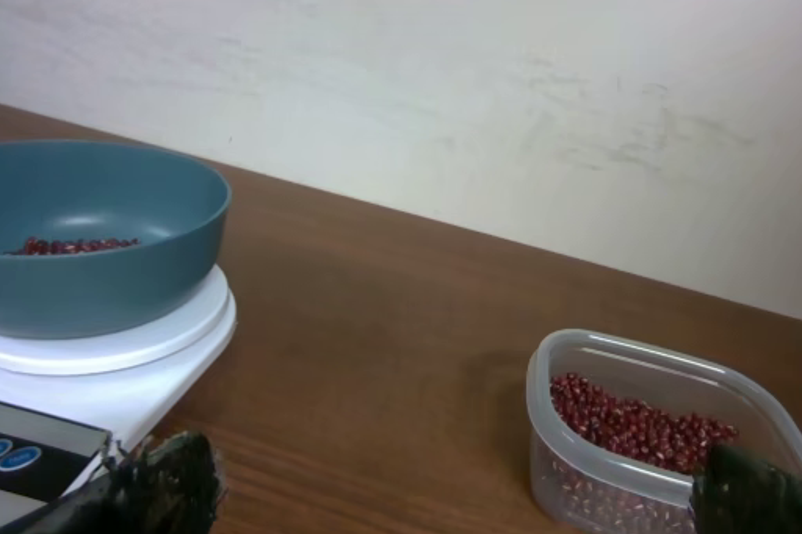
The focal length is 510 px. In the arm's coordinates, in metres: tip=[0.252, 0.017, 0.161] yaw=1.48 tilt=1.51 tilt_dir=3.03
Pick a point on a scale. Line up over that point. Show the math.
Scale: pixel (65, 392)
Going straight down, the gripper lands: below the picture
Error right in the picture ≈ -0.184 m
Error up in the picture ≈ 0.139 m
Picture right, in the arm's axes = (cos(yaw), sin(yaw)) = (cos(1.48), sin(1.48)) = (0.091, 0.996)
Picture up, in the arm's axes = (-sin(yaw), cos(yaw)) = (-0.996, 0.091)
Move = error right · picture right + error up · picture up = -0.184 · (0.091, 0.996) + 0.139 · (-0.996, 0.091) = (-0.155, -0.171) m
Target = tip + move = (0.252, 0.017) + (-0.155, -0.171) = (0.097, -0.154) m
Length of the move = √((-0.155)² + (-0.171)²) = 0.231 m
Already lined up (within 0.02 m)? 0.231 ≥ 0.02, so no
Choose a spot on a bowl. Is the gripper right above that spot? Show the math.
Bowl: pixel (54, 190)
Going straight down, the gripper lands: below the picture
Error right in the picture ≈ -0.267 m
Error up in the picture ≈ 0.265 m
Picture right, in the arm's axes = (cos(yaw), sin(yaw)) = (cos(1.48), sin(1.48)) = (0.091, 0.996)
Picture up, in the arm's axes = (-sin(yaw), cos(yaw)) = (-0.996, 0.091)
Move = error right · picture right + error up · picture up = -0.267 · (0.091, 0.996) + 0.265 · (-0.996, 0.091) = (-0.288, -0.242) m
Target = tip + move = (0.252, 0.017) + (-0.288, -0.242) = (-0.036, -0.225) m
Length of the move = √((-0.288)² + (-0.242)²) = 0.376 m
Lined up (within 0.02 m)? 0.376 ≥ 0.02, so no
